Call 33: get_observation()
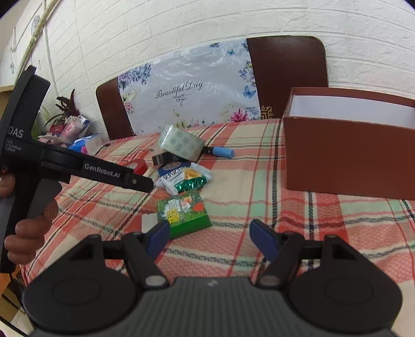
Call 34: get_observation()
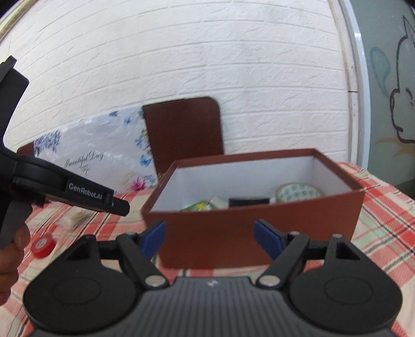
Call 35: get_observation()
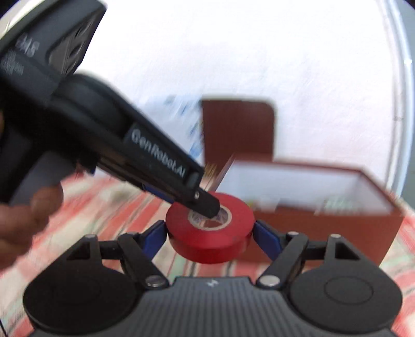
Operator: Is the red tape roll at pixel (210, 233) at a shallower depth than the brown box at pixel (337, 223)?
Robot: Yes.
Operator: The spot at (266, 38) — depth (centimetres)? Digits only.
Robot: 43.5
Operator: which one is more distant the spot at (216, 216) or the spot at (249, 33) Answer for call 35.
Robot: spot at (249, 33)
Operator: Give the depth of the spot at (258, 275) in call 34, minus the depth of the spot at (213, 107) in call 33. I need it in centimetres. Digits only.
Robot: -32.1
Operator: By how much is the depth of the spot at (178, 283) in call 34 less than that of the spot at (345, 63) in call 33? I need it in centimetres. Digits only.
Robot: 30.8
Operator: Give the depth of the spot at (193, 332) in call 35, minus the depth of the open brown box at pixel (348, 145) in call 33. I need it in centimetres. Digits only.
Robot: -13.4
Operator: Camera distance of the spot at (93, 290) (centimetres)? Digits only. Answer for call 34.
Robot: 4.4
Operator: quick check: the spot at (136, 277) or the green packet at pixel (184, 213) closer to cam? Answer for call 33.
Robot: spot at (136, 277)
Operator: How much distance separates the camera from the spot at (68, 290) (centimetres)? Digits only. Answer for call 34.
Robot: 4.1
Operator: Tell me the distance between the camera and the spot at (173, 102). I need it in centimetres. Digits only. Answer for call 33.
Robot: 56.9
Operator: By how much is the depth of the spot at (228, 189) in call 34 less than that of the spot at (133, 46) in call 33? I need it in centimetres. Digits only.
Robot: 12.7
